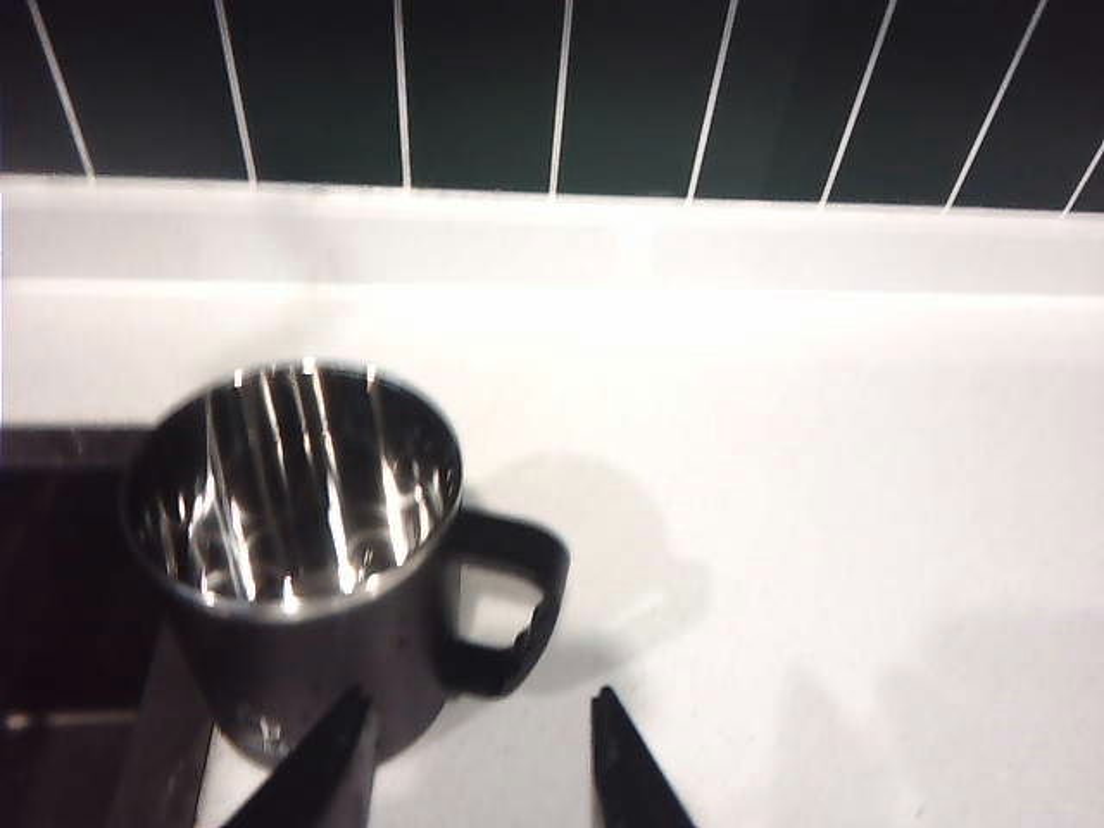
Can you estimate how long the mug near (301, 526) is (centimeters)? Answer: Roughly 12.6 cm.
Planning a pinch grasp on the mug near (301, 526): how wide is it (centimeters)? Answer: Roughly 7.8 cm.
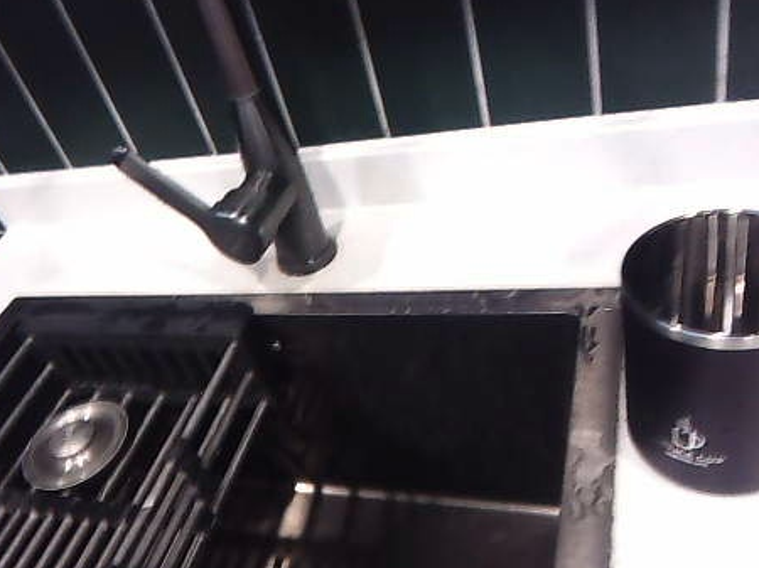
Planning a pinch grasp on the round metal drain stopper near (80, 440): how wide is it (centimeters)? Answer: Roughly 8.6 cm.
